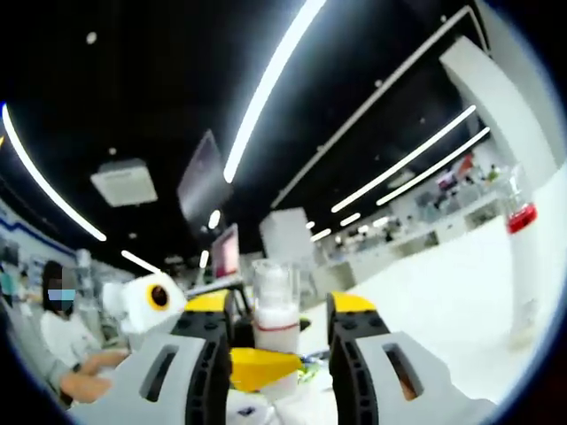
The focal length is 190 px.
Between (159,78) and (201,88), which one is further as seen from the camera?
(201,88)

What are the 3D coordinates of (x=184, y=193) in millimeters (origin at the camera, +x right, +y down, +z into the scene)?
(-612, -118, 1081)

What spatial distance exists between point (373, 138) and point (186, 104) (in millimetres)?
3151

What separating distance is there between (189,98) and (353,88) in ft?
7.01

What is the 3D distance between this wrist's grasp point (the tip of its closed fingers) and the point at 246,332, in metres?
0.09

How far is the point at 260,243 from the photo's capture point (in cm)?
540.5

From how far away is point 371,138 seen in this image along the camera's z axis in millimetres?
3060

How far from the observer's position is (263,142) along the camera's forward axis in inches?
110.71

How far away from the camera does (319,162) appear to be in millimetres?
3519

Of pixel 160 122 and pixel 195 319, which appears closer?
pixel 195 319

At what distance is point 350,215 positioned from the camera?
523.7cm

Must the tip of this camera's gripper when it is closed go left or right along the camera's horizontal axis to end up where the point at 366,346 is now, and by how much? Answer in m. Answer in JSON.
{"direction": "right", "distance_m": 0.022}

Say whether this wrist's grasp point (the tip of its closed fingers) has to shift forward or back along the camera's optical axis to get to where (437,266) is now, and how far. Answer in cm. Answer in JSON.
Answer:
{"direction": "forward", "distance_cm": 30.6}

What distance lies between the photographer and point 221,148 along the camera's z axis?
2.52m

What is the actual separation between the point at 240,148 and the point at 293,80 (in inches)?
43.81

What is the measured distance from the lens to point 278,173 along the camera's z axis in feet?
11.92

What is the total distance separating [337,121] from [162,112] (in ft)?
8.24

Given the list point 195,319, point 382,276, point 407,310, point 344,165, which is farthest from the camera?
point 344,165

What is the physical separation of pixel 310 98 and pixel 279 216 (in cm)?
336.2

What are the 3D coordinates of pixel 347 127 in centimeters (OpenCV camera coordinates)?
(103.8, -131.6, 260.8)

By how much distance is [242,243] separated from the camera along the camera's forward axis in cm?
533.7

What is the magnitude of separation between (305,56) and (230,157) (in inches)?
65.03

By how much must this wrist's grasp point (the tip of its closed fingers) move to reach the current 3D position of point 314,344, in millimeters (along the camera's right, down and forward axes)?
(54, 212, 177)

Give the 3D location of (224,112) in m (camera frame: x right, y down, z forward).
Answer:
(-0.696, -1.218, 2.010)

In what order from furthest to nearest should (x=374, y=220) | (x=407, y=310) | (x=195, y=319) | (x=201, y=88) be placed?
(x=374, y=220) > (x=201, y=88) > (x=407, y=310) > (x=195, y=319)

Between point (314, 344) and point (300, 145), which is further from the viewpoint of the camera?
point (300, 145)

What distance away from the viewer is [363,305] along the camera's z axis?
3.30 inches
